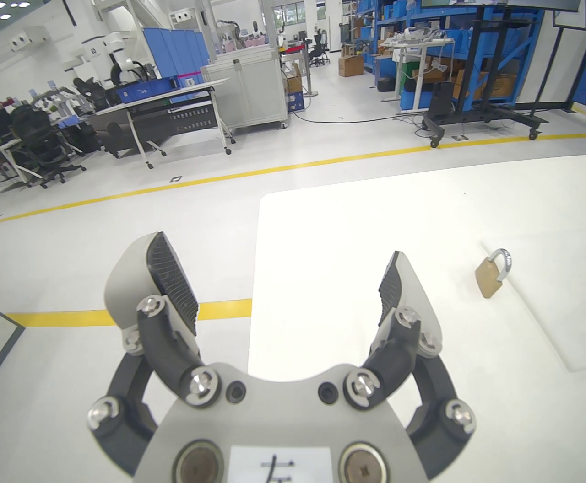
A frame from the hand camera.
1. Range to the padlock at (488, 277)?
That's 267 millimeters.
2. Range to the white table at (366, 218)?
That's 410 millimeters.
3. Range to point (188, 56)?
That's 5493 millimeters.
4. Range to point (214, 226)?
That's 1712 millimeters.
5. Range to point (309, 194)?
That's 487 millimeters.
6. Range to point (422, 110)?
That's 2454 millimeters.
